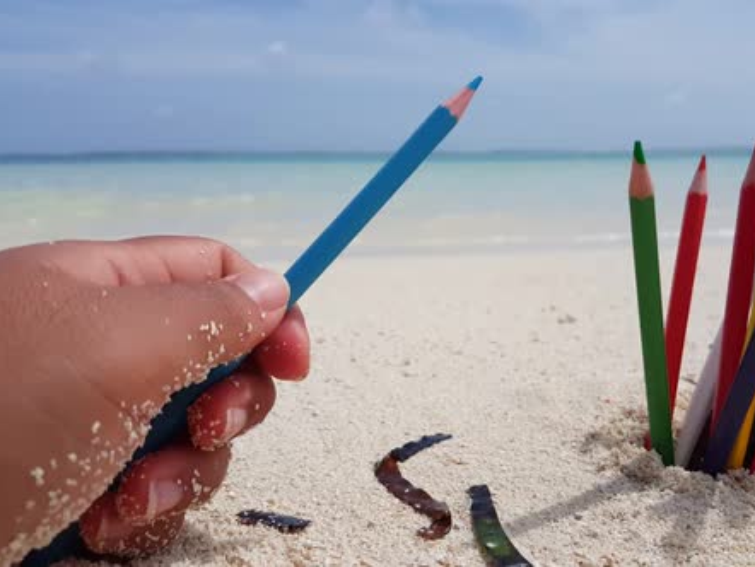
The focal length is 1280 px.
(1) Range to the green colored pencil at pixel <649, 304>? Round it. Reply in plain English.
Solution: In camera coordinates, the green colored pencil at pixel <649, 304> has a depth of 16 inches.
